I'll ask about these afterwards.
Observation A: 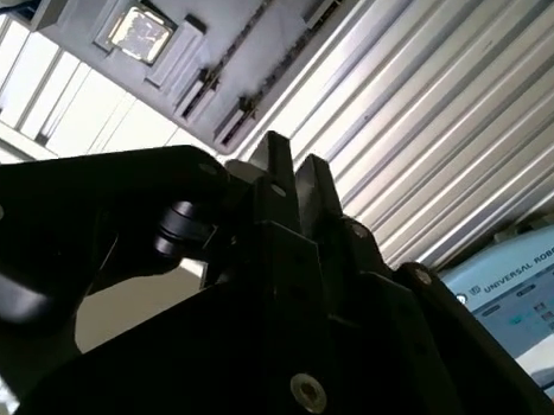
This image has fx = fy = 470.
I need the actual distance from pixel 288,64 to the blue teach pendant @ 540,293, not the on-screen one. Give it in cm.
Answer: 30.6cm
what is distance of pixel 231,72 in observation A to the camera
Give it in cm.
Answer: 34.4cm
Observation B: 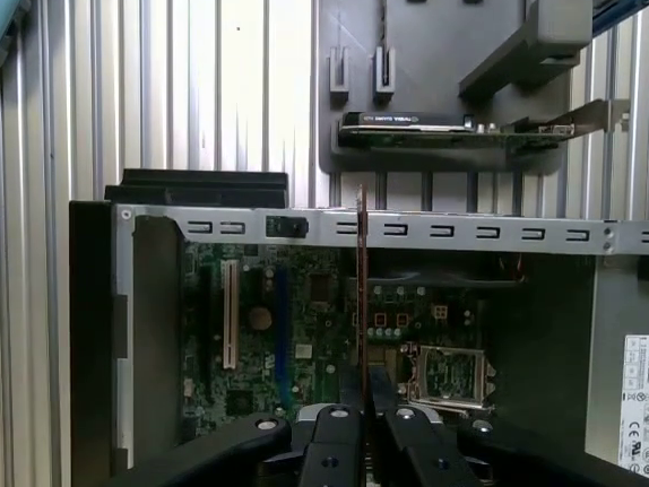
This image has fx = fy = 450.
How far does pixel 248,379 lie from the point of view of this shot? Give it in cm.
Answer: 37.3cm
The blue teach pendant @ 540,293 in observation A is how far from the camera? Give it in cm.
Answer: 43.0cm
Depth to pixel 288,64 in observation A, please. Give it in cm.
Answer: 34.1cm
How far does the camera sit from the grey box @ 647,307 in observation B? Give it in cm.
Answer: 22.9cm
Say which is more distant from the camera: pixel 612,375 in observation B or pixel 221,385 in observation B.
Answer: pixel 221,385 in observation B
